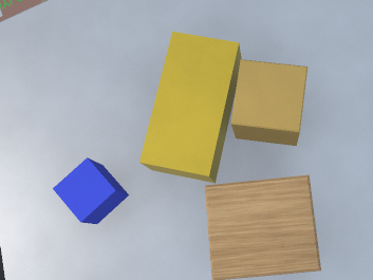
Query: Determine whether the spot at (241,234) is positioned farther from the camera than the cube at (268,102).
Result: No
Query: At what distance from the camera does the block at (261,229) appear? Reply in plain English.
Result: Maybe 19.8cm.
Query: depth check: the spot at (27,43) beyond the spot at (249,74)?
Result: Yes
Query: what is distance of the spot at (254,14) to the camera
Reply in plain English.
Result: Depth: 28.6cm.
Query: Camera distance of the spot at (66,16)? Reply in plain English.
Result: The camera is 30.7cm from the spot at (66,16).
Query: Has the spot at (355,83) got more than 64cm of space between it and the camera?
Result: No
